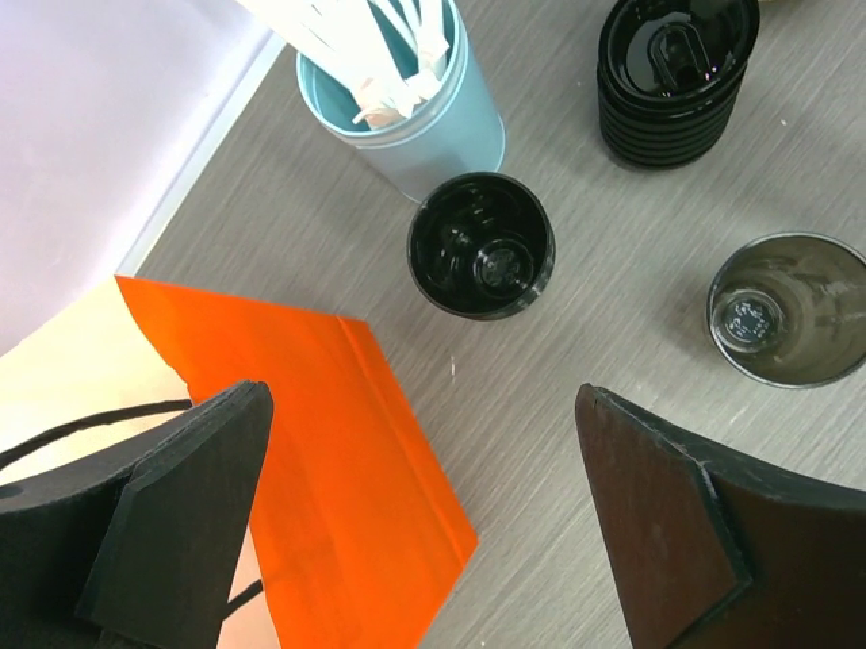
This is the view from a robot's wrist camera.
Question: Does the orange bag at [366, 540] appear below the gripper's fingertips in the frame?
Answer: Yes.

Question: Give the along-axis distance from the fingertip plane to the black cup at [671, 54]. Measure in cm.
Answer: The black cup at [671, 54]: 27.1 centimeters.

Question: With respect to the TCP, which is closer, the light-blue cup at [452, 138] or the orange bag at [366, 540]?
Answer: Closest is the orange bag.

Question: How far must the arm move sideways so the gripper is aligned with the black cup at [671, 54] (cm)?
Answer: Roughly 16.0 centimeters right.

